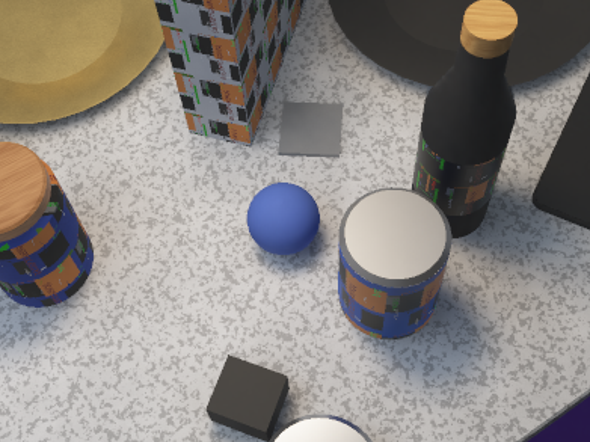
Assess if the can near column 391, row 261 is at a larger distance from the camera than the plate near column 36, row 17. no
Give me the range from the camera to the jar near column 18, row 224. 23.6 inches
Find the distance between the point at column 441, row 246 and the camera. 23.8 inches
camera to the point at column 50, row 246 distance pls 25.2 inches
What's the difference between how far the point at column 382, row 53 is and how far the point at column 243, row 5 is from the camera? 5.8 inches
